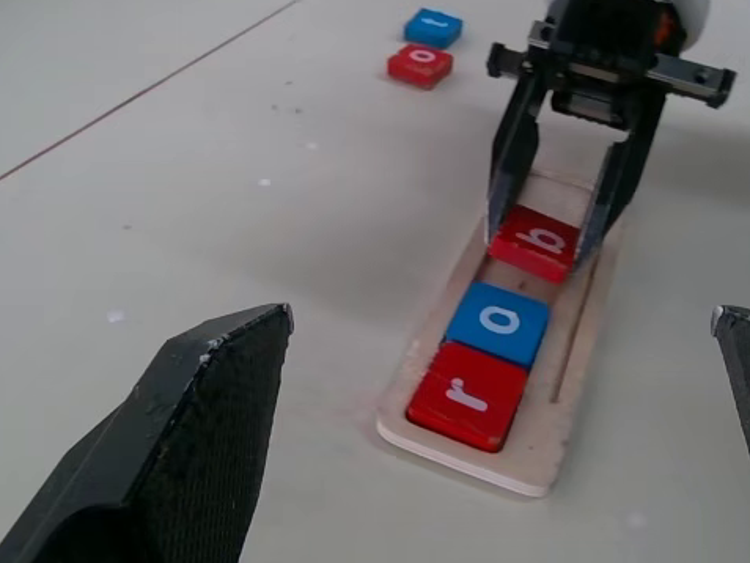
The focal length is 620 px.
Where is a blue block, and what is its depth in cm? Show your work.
Pixel: (500, 323)
Opposite edges: (458, 308), (541, 337)
Size in the image = √((541 − 458)² + (337 − 308)²) = 88 px
Physical size ≈ 3.1 cm
Distance = focal length × physical size / size in the image = 620 × 3.1 / 88 = 21.8 cm
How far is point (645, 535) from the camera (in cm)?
17.9
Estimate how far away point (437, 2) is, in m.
0.442
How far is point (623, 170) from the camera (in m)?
0.243
